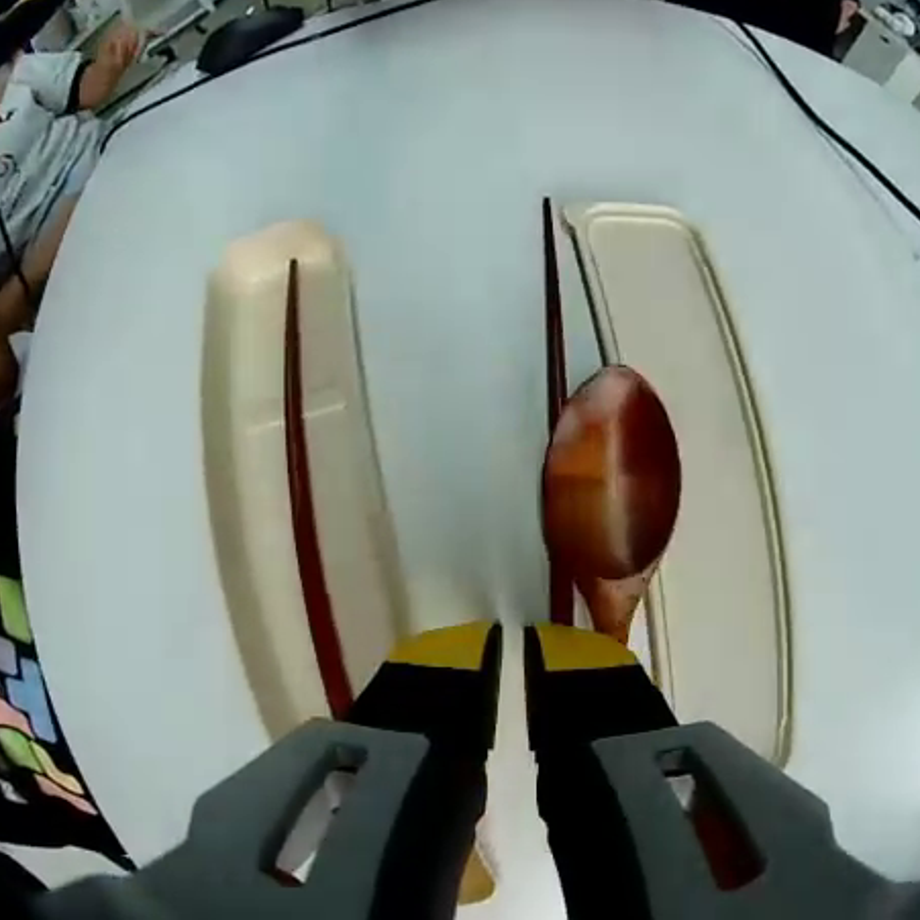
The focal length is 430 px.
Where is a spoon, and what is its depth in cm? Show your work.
Location: (608, 482)
Edges: (543, 502), (680, 502)
Size in pixels = 680 - 543 = 137 px
True size ≈ 3.8 cm
Distance = focal length * true size / size in pixels = 430 * 3.8 / 137 = 11.9 cm
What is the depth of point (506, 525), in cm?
12.7
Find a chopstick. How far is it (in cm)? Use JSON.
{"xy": [551, 329], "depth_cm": 14.4}
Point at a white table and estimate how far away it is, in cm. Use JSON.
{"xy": [478, 125], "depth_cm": 17.0}
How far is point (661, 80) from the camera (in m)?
0.196
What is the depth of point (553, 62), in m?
0.192
